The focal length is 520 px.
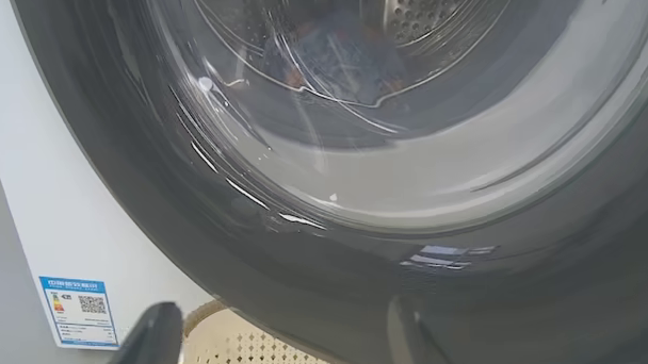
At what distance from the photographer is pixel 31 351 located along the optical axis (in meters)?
0.565

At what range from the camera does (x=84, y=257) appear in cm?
47.5

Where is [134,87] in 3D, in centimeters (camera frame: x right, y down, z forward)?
(-13.5, -6.7, 36.9)

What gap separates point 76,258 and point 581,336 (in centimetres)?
42.3

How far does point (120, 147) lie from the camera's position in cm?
37.7

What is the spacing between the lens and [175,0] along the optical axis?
1.211ft

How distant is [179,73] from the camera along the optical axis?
38.5 centimetres

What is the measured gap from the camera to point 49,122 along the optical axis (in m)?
0.401

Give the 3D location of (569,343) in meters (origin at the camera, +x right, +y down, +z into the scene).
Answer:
(0.130, 0.086, 0.275)

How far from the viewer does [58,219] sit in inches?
17.77

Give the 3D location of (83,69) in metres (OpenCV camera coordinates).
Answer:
(-0.165, -0.077, 0.355)

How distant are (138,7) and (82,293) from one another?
11.61 inches

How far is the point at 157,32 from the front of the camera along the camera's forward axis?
37.2 cm

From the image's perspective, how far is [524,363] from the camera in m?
0.285
